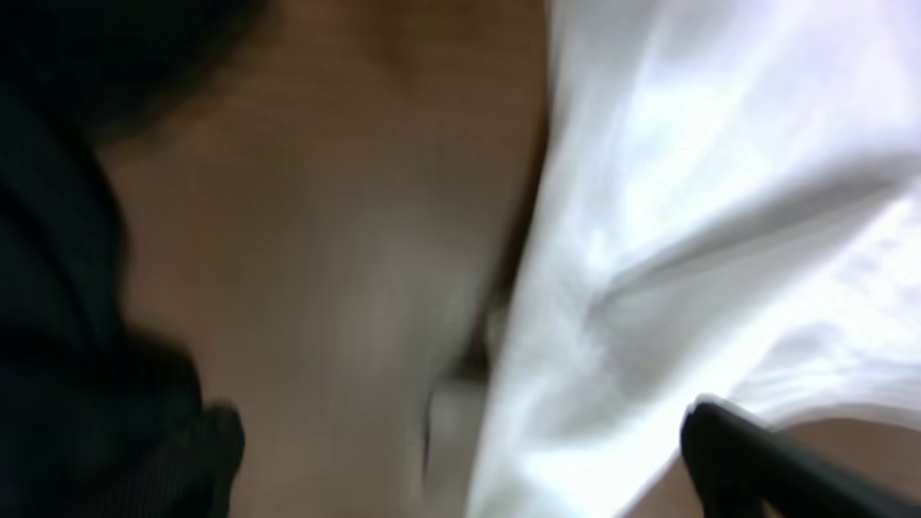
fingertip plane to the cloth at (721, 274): 13.0 centimetres
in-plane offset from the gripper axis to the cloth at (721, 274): 12.6 centimetres to the right, 3.4 centimetres down
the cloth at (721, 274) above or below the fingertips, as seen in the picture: above
